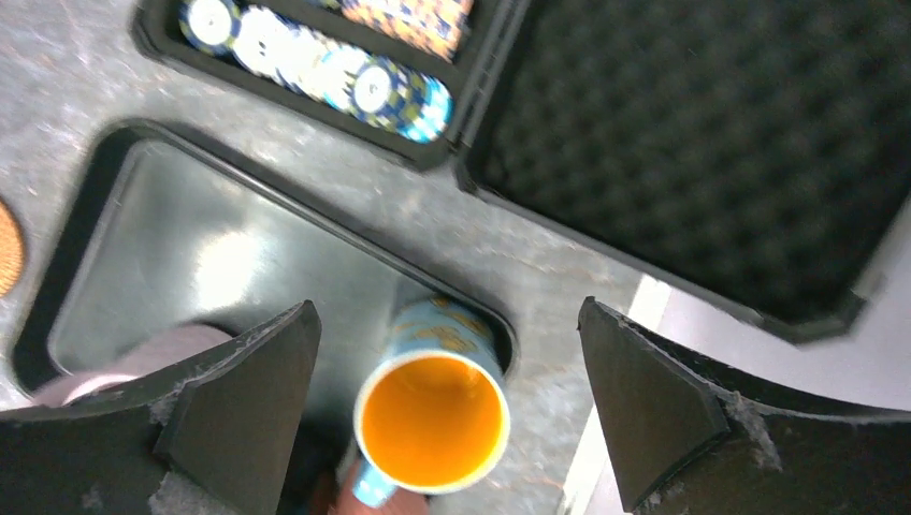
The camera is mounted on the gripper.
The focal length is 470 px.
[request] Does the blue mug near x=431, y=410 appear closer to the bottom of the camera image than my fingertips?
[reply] Yes.
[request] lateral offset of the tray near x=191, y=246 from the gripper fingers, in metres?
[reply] Estimate: 0.200 metres left.
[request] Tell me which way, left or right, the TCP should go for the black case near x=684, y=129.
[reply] Right!
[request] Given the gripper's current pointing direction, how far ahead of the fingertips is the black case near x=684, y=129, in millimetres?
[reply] Around 115 millimetres to go.
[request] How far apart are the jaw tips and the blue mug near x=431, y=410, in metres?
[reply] 0.218 metres away.
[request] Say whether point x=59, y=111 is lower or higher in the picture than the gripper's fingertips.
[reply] In the picture, point x=59, y=111 appears higher than the gripper's fingertips.
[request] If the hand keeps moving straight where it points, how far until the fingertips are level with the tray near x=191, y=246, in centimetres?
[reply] 15.0 centimetres ahead.
